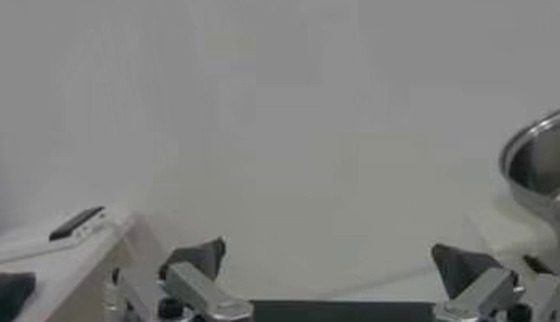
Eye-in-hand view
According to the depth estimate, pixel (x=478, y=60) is 65.0 cm from the camera.
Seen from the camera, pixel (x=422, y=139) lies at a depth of 69.0 cm.
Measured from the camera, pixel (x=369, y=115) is 69.2 cm away.
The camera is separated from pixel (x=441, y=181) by 70.3 cm.
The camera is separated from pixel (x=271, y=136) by 72.0 cm.
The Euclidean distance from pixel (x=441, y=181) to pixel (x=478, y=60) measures 16.6 cm.
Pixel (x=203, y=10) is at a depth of 68.5 cm.
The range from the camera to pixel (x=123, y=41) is 71.4 cm.
